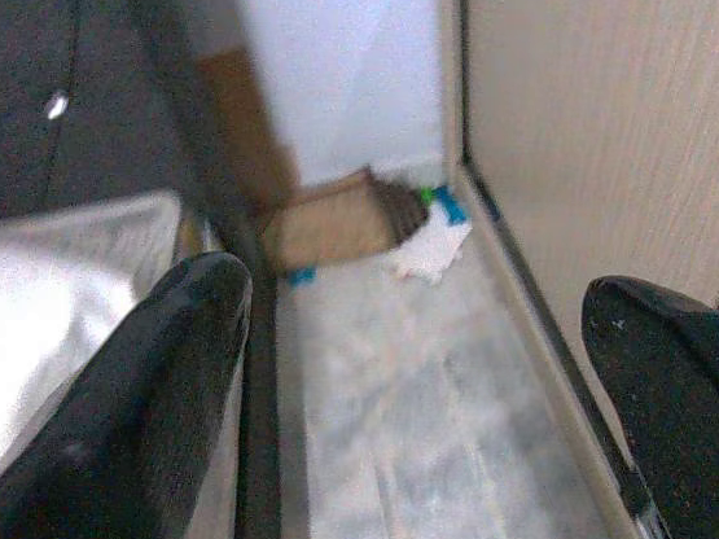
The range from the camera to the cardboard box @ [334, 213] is 107.2 centimetres.
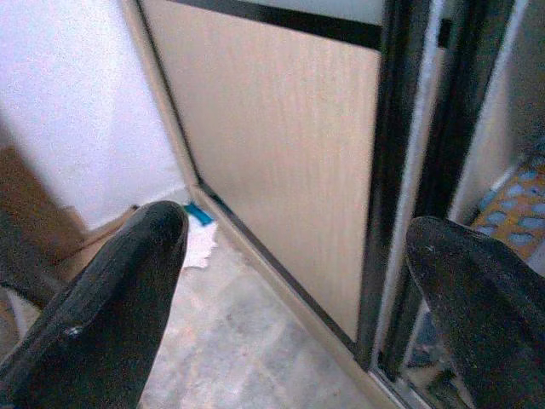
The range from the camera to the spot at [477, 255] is 7.3 centimetres.
